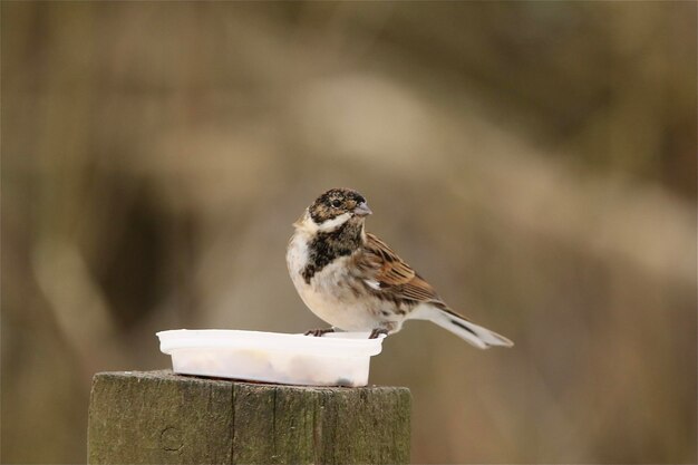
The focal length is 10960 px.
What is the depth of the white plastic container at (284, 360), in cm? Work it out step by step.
Opposite edges: (159, 347), (380, 353)
Physical span ≈ 11.5 cm
Apparent span = √((380 - 159)² + (353 - 347)²) = 221 px
Distance from the camera = focal length · physical span / apparent span = 10960 · 11.5 / 221 = 570.3 cm
